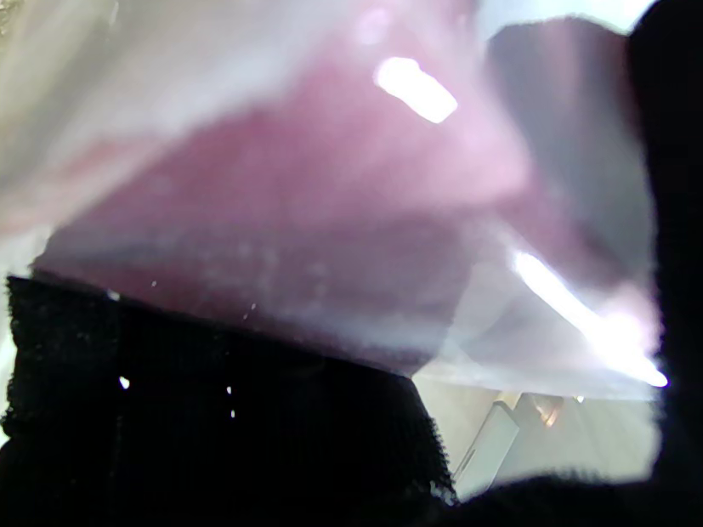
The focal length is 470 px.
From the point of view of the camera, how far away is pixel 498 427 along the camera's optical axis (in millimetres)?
725

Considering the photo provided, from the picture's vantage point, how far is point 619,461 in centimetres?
87.3

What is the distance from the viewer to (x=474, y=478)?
26.84 inches

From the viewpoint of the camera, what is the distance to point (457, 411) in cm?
69.3

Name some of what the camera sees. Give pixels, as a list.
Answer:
- bottle [307,201]

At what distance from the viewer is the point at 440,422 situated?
673 mm

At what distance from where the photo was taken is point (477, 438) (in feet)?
2.297

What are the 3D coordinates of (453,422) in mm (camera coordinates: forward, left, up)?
(686, -141, -224)

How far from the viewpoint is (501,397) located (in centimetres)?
73.7

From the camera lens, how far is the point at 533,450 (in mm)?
756
